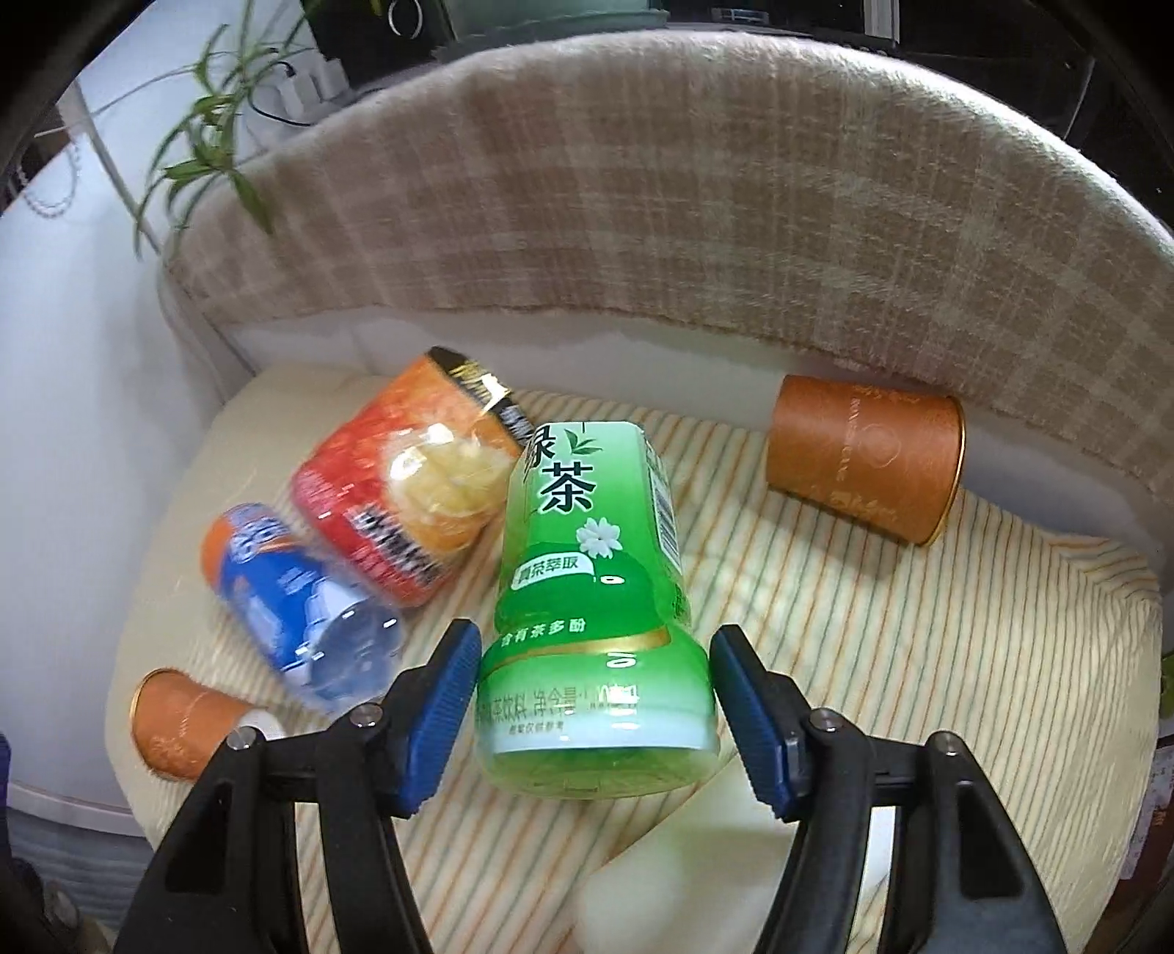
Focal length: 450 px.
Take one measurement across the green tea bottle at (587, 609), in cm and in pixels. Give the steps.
Physical size ≈ 4.8 cm
Edges: (495, 616), (687, 603)
Apparent size = √((687 - 495)² + (616 - 603)²) = 192 px
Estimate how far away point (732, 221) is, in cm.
13.7
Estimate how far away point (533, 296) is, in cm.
20.6
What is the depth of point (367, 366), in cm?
31.8
